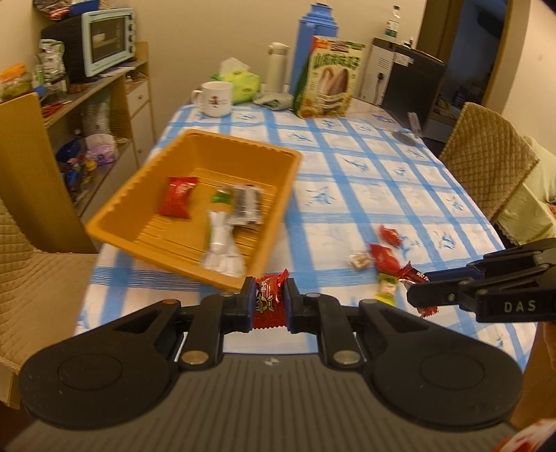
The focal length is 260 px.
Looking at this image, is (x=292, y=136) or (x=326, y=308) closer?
(x=326, y=308)

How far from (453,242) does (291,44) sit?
121.5 cm

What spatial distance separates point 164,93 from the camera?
49.80 inches

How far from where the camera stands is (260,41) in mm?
1105

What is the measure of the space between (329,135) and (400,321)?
61.8 cm

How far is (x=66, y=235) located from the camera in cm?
74.5

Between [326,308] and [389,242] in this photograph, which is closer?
[326,308]

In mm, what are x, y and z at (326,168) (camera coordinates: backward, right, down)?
(-512, 113, -105)

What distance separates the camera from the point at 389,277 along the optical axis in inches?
12.46

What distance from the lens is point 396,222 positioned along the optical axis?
1.370 ft

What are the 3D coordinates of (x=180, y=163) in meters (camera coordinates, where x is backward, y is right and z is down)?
(-0.411, -0.152, -0.094)

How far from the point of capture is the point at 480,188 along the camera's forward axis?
2.625 feet

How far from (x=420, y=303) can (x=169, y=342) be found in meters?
0.180

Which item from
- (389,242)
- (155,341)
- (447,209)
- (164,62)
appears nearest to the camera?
(155,341)

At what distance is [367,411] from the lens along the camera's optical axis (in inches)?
1.58

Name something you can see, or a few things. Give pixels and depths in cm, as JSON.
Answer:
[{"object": "orange tray", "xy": [139, 205], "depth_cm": 32.6}, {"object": "blue flask", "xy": [312, 30], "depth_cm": 58.6}, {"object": "white pouch", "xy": [222, 250], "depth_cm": 30.0}, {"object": "toaster oven", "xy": [108, 42], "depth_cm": 79.9}, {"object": "tissue pack", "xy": [240, 83], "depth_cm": 69.2}, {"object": "sunflower-seed bag", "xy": [330, 82], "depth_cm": 63.5}]

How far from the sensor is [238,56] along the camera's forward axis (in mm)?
1158

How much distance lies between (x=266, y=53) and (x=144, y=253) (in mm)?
1288
